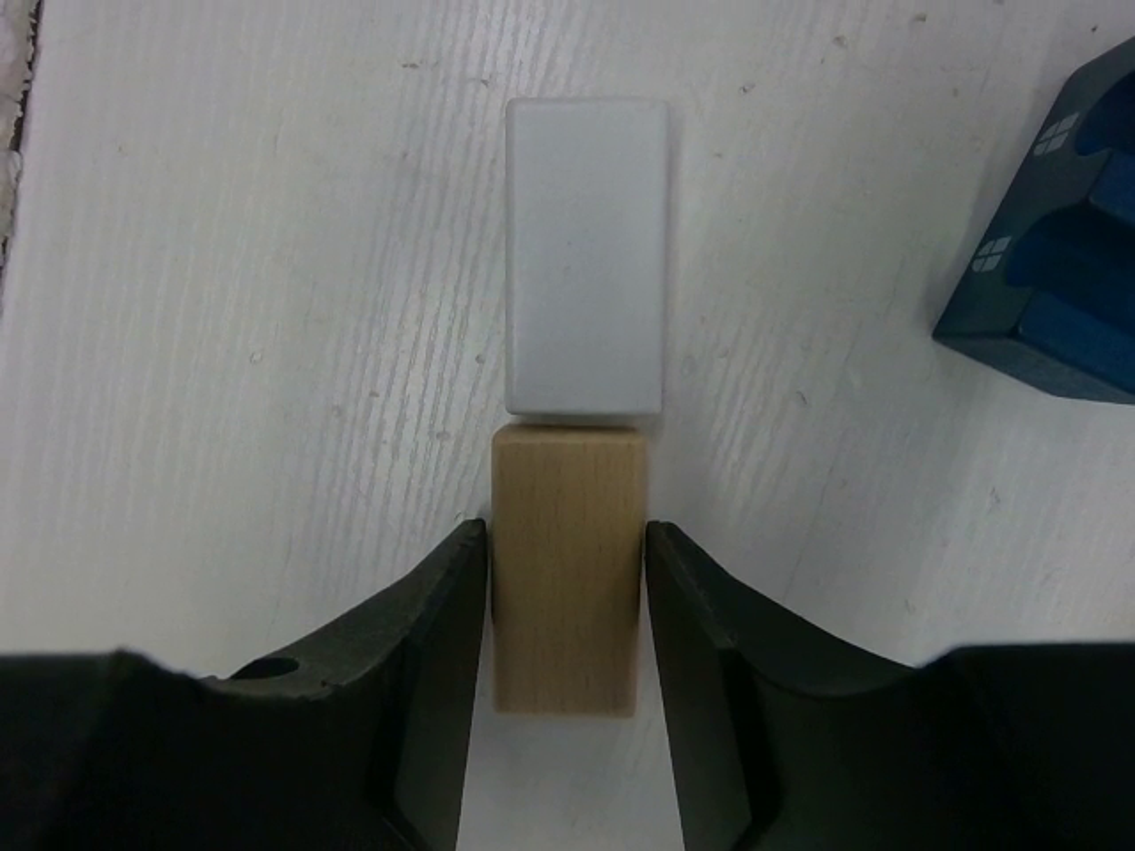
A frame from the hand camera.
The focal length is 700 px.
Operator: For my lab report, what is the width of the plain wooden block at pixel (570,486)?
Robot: 28 mm
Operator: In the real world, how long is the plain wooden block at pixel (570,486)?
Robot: 56 mm
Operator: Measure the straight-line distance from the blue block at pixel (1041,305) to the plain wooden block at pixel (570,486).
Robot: 86 mm
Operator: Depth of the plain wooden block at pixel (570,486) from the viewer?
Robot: 133 mm
